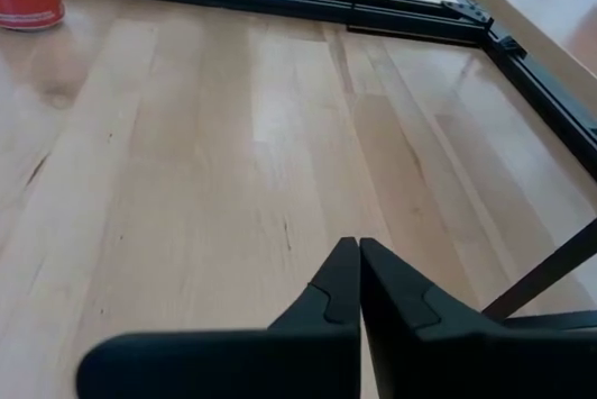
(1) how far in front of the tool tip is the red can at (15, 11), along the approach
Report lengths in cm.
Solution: approx. 25.8 centimeters
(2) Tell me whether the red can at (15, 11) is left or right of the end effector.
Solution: left
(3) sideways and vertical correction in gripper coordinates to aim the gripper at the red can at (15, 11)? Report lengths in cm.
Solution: left 27.9 centimeters, up 9.4 centimeters
